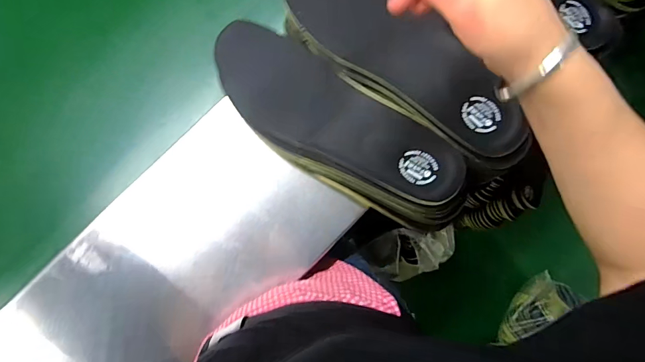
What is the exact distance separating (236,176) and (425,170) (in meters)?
0.239

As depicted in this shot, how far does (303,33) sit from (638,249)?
0.386m

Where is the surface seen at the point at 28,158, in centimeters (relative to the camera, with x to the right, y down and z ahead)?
(-38.0, -2.9, 50.3)

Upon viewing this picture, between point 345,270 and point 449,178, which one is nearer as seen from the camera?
point 449,178

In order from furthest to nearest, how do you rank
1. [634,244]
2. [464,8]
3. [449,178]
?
[449,178]
[634,244]
[464,8]

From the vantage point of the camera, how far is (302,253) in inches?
20.43

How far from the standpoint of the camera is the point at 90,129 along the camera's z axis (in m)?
0.508

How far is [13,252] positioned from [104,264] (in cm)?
11.5

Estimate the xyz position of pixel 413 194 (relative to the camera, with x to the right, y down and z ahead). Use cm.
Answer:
(10.1, 1.5, 43.4)

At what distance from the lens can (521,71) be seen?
0.234 m

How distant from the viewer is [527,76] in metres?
0.234

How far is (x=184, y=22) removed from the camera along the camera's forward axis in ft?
1.710

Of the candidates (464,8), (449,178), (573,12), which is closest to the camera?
(464,8)

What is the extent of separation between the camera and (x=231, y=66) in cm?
46.2

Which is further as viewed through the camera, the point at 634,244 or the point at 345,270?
the point at 345,270

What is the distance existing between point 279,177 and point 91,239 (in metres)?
0.248

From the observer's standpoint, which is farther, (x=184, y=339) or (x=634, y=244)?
(x=184, y=339)

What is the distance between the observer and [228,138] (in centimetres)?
50.7

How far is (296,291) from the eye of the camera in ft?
1.452

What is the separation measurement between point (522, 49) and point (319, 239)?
0.352 metres

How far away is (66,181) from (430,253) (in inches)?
29.70

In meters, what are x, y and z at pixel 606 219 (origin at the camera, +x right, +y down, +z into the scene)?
(0.186, 0.025, 0.256)

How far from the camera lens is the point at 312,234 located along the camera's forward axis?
518 mm
